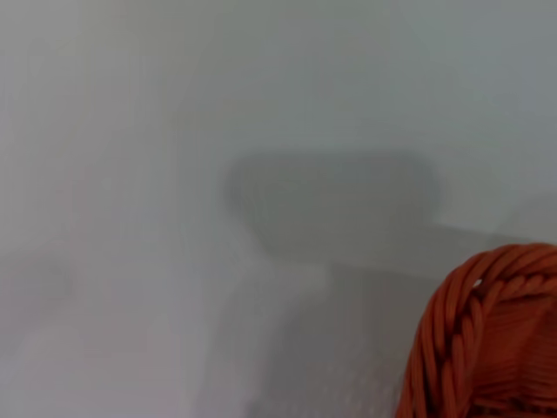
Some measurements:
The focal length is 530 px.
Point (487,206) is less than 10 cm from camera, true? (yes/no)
No.

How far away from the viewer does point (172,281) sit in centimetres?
Around 23.7 cm.

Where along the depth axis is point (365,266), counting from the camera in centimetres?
Maybe 23.6 cm.

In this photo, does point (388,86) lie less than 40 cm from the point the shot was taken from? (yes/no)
Yes.

